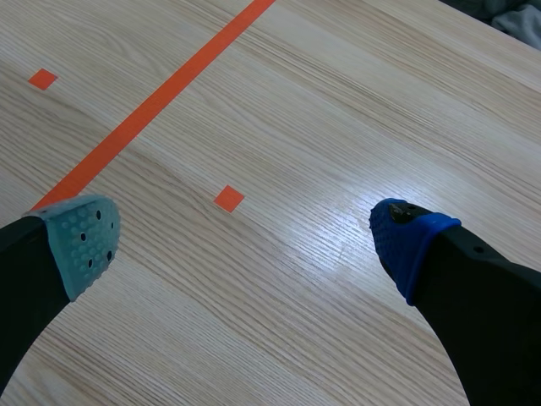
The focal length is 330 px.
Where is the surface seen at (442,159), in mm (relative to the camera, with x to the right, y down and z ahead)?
(174, -43, 342)

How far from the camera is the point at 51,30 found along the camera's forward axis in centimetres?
33.8

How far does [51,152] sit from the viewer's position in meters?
0.286

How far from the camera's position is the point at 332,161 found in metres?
0.323

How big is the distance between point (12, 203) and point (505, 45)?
0.580 meters

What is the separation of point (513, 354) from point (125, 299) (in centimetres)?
25.0

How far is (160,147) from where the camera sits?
30.3cm

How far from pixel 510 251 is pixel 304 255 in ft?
0.659

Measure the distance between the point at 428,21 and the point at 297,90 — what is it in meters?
0.225

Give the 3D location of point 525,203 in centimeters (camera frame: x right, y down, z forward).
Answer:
(25.6, 0.2, 33.4)

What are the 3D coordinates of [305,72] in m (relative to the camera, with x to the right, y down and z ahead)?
(0.033, -0.142, 0.363)

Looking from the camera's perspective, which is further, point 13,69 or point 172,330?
point 13,69

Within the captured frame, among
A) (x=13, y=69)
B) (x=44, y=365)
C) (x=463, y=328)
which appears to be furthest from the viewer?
(x=13, y=69)

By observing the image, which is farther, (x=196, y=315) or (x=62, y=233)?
(x=196, y=315)

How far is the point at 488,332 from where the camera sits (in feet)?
0.230

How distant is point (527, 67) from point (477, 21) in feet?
0.294

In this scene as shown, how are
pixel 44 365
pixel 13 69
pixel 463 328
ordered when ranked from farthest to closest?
pixel 13 69
pixel 44 365
pixel 463 328

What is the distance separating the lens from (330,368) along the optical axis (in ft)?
0.820

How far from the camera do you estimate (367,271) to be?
0.933 ft

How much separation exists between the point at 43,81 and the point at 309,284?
1.029 feet

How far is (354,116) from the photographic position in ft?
1.144

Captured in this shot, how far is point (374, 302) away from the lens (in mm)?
275

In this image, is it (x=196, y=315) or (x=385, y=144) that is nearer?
(x=196, y=315)
